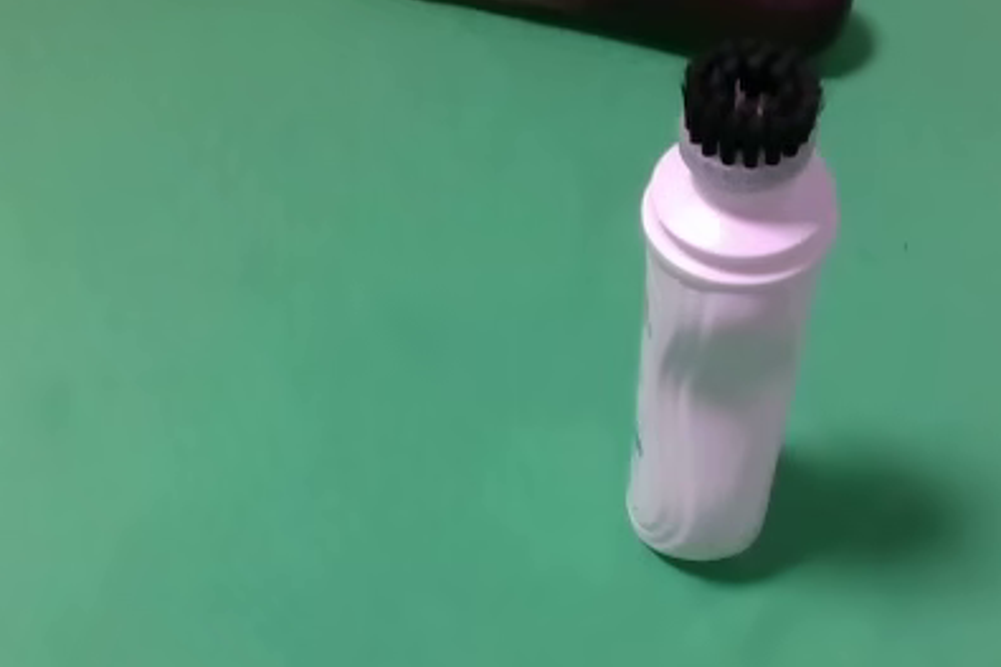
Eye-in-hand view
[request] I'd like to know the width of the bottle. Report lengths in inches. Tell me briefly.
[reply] Best guess: 1.3 in.
